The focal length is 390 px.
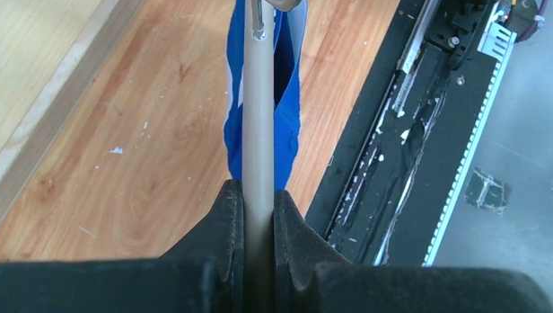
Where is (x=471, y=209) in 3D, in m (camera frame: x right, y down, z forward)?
(0.240, 0.065, 0.485)

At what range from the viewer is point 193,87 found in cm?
44.9

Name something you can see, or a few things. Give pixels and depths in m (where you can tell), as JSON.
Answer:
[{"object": "table", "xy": [147, 150], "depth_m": 0.433}, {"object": "briefs", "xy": [286, 105], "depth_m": 0.173}, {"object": "hanger", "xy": [261, 105]}]

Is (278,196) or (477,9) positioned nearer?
(278,196)

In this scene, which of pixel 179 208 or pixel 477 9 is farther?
pixel 477 9

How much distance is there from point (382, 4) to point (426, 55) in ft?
0.288

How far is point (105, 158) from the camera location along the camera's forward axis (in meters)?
0.425

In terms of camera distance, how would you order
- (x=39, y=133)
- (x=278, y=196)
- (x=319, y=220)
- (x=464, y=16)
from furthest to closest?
(x=464, y=16)
(x=319, y=220)
(x=39, y=133)
(x=278, y=196)

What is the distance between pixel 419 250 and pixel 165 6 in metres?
0.420

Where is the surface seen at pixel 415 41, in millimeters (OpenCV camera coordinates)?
(179, -149, 502)

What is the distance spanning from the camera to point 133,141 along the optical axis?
432mm

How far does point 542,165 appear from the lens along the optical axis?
0.507 meters

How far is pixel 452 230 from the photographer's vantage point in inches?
18.83

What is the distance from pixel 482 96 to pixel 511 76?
0.055 m

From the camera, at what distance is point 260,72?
0.128 meters

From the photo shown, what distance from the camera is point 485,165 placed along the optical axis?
49.5cm

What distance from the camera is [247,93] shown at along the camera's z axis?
0.419 ft

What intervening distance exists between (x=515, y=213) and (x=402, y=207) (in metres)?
0.151
